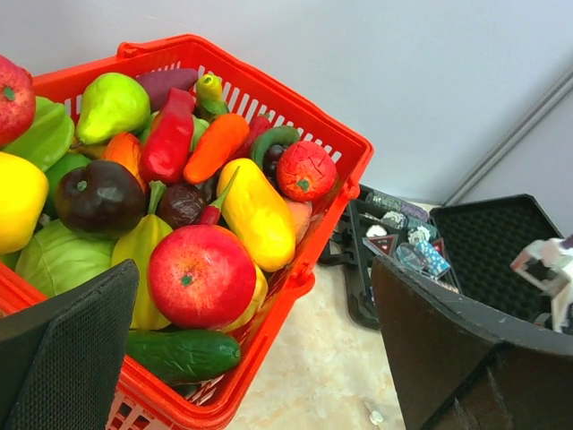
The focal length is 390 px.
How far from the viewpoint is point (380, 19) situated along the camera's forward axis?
659 mm

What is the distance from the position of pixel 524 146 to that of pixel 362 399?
29.26 inches

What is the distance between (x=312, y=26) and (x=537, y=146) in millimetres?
629

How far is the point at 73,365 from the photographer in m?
0.090

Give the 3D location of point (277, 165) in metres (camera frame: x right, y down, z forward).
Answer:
(-0.011, -0.054, 0.424)

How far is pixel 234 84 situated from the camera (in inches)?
22.08

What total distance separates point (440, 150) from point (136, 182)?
818 mm

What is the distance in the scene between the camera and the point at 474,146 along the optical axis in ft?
3.179

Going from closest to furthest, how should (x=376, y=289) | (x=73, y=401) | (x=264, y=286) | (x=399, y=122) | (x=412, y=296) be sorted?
1. (x=73, y=401)
2. (x=412, y=296)
3. (x=376, y=289)
4. (x=264, y=286)
5. (x=399, y=122)

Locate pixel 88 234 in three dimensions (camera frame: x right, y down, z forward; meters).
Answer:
(-0.148, 0.014, 0.277)

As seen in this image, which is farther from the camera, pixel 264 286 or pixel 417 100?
pixel 417 100

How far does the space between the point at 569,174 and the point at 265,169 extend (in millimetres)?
749

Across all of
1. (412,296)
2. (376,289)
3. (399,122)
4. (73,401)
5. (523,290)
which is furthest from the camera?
(399,122)

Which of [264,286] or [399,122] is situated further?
[399,122]

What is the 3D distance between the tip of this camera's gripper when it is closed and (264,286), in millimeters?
187

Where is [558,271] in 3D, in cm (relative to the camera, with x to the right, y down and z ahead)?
(23.0, 4.8, 34.4)

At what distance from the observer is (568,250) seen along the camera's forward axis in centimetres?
35.9

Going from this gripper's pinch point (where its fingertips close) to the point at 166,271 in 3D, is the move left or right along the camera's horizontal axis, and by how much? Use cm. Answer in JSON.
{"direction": "left", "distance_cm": 6.6}

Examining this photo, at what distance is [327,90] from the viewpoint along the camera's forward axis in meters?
0.732

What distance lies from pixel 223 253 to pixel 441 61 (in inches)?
26.93

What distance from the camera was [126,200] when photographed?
0.925 feet

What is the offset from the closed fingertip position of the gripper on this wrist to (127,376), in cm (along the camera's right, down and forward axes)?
(-7.4, 6.8, 5.3)

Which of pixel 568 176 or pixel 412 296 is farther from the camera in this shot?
pixel 568 176

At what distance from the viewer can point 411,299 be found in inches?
4.44

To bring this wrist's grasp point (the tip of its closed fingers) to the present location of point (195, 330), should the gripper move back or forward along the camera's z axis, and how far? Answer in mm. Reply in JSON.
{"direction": "forward", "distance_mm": 99}

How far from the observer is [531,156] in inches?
36.89
